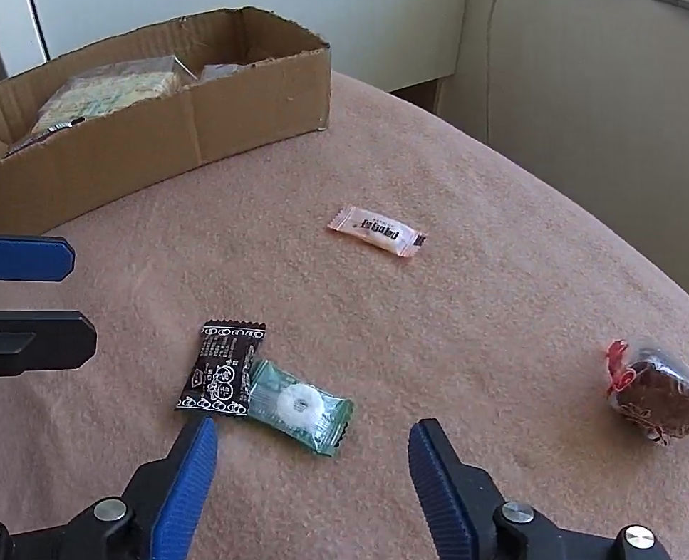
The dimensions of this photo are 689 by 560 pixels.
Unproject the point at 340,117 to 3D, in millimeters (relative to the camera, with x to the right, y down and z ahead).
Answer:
(-2, -124, 319)

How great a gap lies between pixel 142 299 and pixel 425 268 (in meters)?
0.139

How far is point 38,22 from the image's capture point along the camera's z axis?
0.266m

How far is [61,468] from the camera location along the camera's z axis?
0.443 ft

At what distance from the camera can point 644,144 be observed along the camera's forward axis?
484mm

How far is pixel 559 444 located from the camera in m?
0.159

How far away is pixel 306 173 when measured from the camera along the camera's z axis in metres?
0.266

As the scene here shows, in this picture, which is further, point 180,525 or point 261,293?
point 261,293

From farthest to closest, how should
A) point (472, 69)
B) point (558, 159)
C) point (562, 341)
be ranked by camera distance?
point (472, 69)
point (558, 159)
point (562, 341)

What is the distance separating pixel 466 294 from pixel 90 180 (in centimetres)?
21.8

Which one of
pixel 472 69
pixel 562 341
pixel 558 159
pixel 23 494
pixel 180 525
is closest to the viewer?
pixel 180 525

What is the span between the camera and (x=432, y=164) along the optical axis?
0.276 metres

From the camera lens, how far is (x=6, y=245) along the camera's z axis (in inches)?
5.18

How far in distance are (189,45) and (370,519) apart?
398 mm

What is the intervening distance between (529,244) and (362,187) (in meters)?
0.103

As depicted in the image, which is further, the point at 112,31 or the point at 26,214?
the point at 112,31

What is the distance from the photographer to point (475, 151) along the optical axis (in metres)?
0.293

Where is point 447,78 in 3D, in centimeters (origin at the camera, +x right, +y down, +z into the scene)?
(18.9, -36.4, 72.2)

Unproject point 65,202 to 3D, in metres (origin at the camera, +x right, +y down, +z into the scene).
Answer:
(-0.165, -0.050, 0.222)

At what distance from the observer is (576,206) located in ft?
0.862

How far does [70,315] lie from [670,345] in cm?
27.6

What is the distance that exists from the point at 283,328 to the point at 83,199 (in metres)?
0.154
